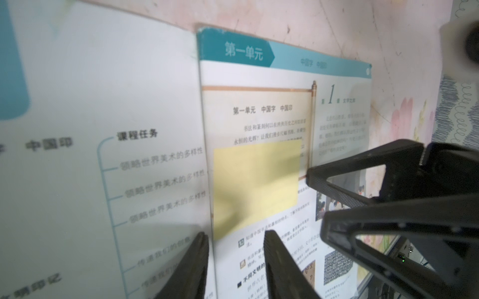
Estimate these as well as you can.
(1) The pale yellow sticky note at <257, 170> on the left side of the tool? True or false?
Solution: false
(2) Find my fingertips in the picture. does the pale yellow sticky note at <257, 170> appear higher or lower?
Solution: higher
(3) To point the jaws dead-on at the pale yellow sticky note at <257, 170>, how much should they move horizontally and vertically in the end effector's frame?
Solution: right: 1.3 cm, up: 2.6 cm
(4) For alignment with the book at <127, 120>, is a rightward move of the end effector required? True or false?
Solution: false
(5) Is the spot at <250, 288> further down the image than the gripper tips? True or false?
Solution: true
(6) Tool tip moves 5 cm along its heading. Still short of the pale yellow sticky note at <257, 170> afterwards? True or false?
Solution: false
